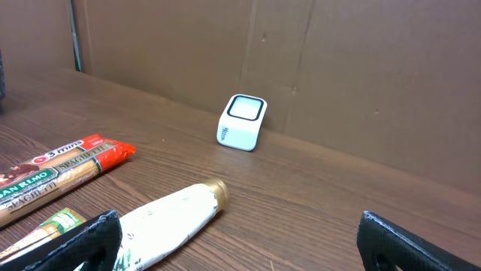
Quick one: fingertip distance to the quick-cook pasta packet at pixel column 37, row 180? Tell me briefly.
34.7 cm away.
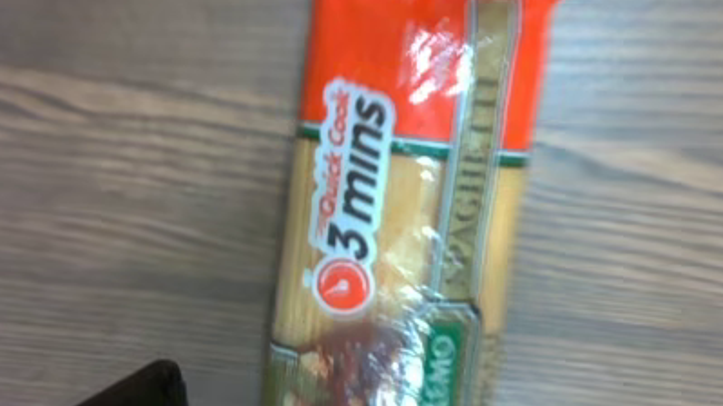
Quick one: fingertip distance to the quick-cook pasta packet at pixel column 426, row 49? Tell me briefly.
11.6 cm away.
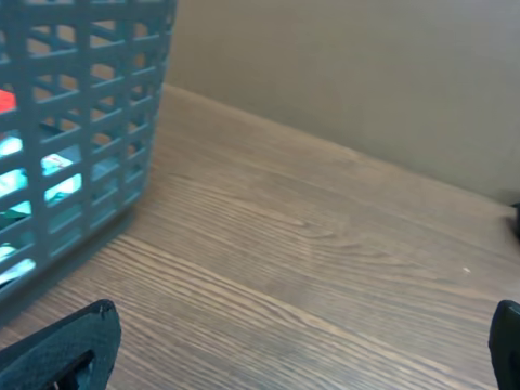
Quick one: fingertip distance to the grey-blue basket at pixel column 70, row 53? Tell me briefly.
16.7 cm away.
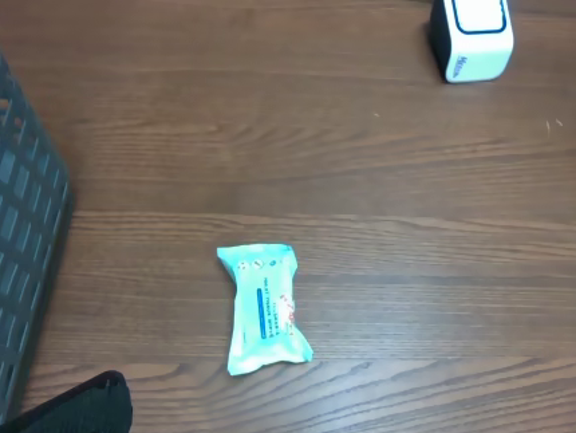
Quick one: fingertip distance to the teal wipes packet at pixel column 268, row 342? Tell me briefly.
31.7 cm away.
